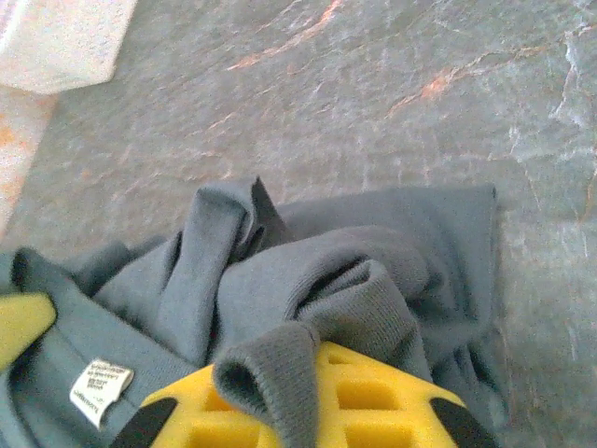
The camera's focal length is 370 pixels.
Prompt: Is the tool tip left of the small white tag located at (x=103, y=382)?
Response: No

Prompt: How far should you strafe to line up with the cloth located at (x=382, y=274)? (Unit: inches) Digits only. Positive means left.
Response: -0.8

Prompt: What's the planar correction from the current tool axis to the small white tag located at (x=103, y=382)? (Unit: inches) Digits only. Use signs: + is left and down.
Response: 2.8, 1.4

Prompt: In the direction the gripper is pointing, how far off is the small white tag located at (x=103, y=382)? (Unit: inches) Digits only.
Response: 0.8

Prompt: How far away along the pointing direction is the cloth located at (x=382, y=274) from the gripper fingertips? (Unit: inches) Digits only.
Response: 0.3

